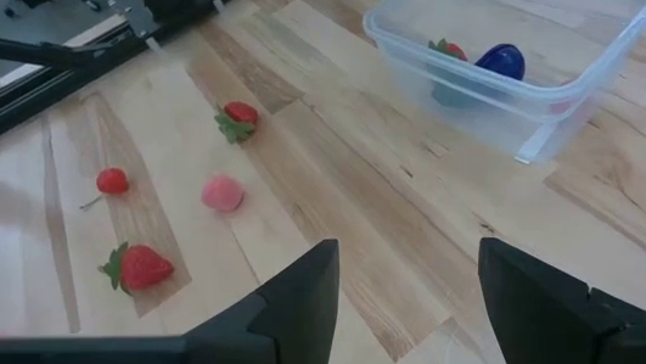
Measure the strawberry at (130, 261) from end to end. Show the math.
Actual size ≈ 3.8 cm
Edge pixels: (119, 247), (150, 286)
Apparent size = √((150 - 119)² + (286 - 247)²) = 50 px
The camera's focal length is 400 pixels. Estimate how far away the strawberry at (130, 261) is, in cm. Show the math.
Depth = focal length × actual size / apparent size = 400 × 3.8 / 50 = 30.4 cm
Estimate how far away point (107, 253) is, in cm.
34.1
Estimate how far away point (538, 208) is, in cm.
26.8
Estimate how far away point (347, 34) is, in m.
0.45
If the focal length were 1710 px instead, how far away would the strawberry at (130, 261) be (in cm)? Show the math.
Depth = focal length × actual size / apparent size = 1710 × 3.8 / 50 = 130.0 cm
